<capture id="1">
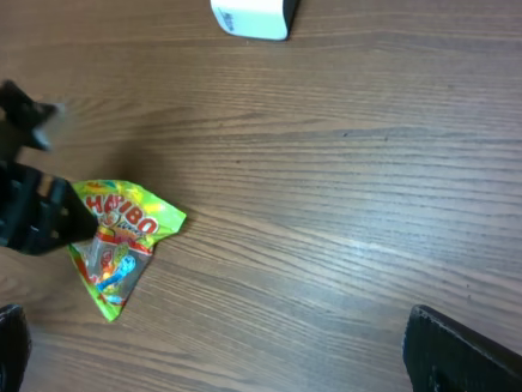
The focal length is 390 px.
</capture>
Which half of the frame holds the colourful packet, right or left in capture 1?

left

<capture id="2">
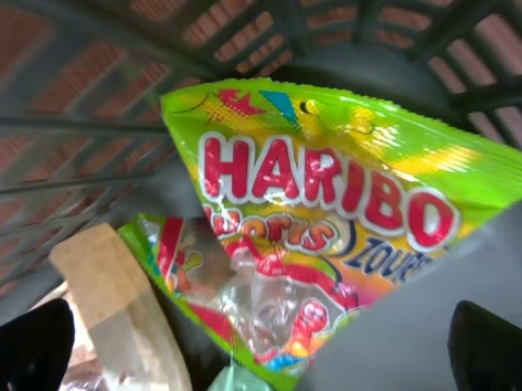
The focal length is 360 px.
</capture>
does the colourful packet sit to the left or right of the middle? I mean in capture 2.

right

